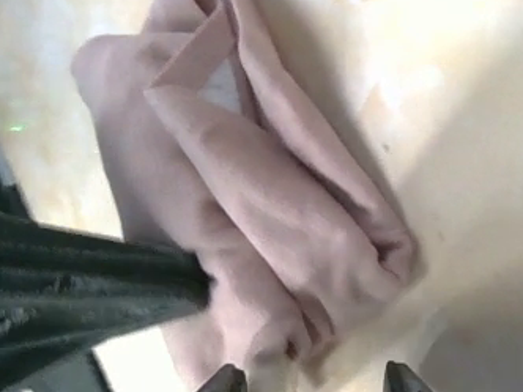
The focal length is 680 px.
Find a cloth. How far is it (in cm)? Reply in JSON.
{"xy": [243, 188], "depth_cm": 14.5}
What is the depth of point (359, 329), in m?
0.163
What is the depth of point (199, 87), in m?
0.155
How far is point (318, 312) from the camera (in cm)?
15.0
